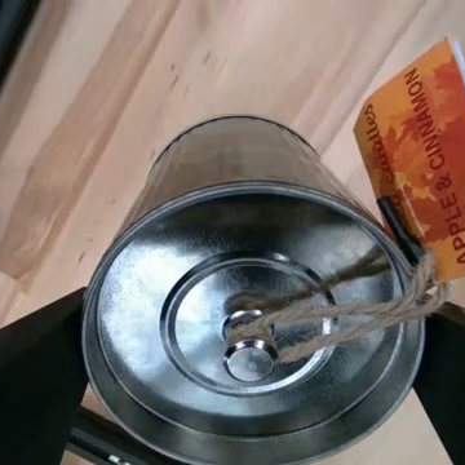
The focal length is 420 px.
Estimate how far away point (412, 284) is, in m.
0.09
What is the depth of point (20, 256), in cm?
26.8
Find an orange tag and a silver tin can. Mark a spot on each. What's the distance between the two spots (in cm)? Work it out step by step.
Orange tag: pixel (423, 137), depth ~ 9.0 cm
Silver tin can: pixel (248, 226), depth ~ 8.4 cm
Offset across the image ~ 4.3 cm
Depth offset = 9.0 - 8.4 = 0.6 cm
Straight-line distance = sqrt(offset across the image**2 + depth offset**2) = sqrt(4.3**2 + 0.6**2) = 4.3 cm
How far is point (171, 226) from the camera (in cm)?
8.4
